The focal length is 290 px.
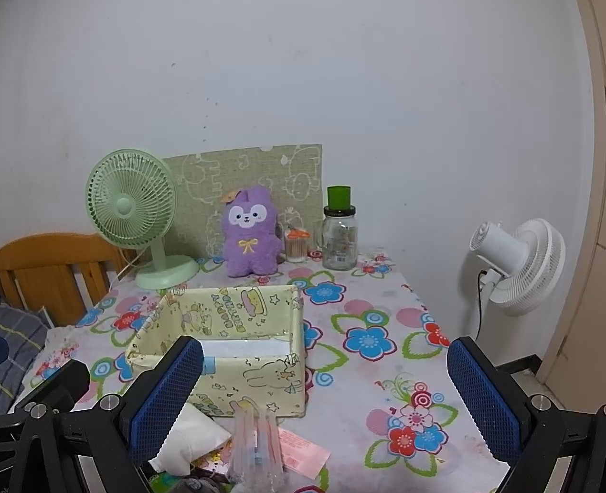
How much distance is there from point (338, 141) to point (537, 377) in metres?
1.41

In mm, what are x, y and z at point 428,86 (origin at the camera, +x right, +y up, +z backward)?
(328, 436, -658)

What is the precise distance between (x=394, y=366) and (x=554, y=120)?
1002mm

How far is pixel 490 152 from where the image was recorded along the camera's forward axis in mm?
717

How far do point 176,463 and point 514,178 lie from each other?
104.2 centimetres

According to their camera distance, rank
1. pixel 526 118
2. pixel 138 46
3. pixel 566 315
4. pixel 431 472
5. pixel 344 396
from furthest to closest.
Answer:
pixel 566 315
pixel 526 118
pixel 138 46
pixel 344 396
pixel 431 472

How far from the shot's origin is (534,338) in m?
0.99

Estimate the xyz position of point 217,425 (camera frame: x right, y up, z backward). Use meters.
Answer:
(-0.088, -0.176, -0.245)

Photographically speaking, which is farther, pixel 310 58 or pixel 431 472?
pixel 310 58

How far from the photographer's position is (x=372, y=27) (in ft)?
1.97

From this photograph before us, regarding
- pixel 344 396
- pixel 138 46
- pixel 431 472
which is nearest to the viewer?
pixel 431 472

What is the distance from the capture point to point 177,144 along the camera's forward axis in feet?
2.28

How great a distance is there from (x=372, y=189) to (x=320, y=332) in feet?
1.45

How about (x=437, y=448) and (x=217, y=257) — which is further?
(x=217, y=257)

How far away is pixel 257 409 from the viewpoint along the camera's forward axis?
0.934 feet

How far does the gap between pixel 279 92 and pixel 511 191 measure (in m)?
0.76

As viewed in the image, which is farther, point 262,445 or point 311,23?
point 311,23

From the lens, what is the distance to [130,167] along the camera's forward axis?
49.9 centimetres

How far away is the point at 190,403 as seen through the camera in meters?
0.28

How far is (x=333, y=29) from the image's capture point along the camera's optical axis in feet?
1.98

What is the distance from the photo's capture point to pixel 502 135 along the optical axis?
698 mm

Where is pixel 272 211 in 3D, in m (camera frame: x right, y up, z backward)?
(-0.073, 0.084, -0.699)

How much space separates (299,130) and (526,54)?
31.90 inches
